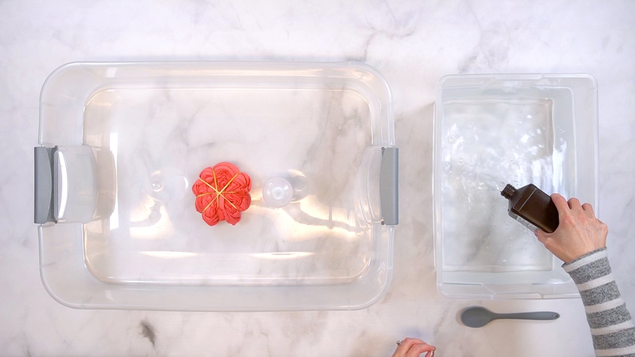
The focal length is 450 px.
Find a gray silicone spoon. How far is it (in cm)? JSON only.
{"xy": [489, 316], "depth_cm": 85.2}
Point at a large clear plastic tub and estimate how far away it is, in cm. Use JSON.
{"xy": [197, 128], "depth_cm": 86.8}
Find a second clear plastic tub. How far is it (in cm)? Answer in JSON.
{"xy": [498, 158], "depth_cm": 83.2}
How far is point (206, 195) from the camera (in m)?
0.818
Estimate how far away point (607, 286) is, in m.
0.723
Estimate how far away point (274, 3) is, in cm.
84.6
